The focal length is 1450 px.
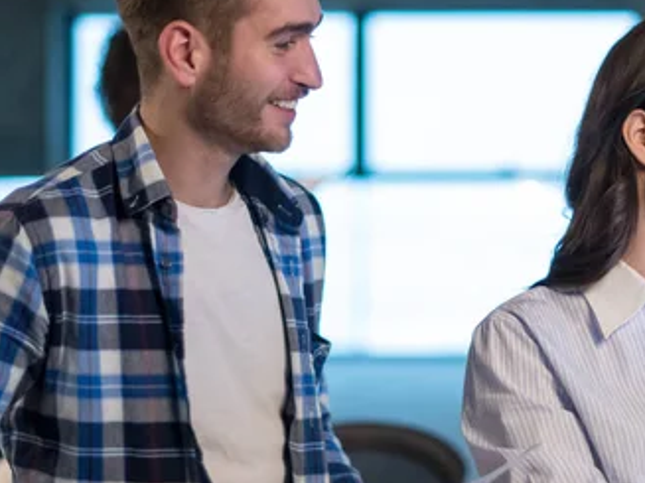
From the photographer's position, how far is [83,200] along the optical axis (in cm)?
152

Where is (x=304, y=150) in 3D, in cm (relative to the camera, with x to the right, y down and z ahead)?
(-13, -68, 1098)

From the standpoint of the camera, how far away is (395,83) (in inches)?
433

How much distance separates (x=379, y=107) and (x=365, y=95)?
137 millimetres

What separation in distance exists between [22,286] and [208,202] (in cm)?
30

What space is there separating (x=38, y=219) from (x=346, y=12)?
9.71 meters

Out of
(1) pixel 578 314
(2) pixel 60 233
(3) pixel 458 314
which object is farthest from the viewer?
(3) pixel 458 314

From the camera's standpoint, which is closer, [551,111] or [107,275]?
[107,275]

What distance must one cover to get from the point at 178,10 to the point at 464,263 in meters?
8.95

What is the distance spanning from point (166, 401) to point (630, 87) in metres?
0.68

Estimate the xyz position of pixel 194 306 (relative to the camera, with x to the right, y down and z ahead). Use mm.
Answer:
(-137, 70, 1574)

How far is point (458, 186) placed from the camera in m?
10.7

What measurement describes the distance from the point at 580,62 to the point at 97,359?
385 inches

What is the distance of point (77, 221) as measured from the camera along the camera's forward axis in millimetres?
1497

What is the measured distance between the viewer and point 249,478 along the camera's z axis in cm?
155

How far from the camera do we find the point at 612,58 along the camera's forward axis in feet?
5.81

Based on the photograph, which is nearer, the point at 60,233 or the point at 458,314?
the point at 60,233

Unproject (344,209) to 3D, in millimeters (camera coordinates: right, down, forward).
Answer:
(160, -231, 10660)

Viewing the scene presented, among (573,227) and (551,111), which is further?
(551,111)

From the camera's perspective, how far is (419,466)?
2.50 m

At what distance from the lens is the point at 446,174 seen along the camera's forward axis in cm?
1073

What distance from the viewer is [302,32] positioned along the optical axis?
1613mm

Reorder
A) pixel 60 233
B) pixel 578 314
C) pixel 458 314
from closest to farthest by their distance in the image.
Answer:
pixel 60 233, pixel 578 314, pixel 458 314
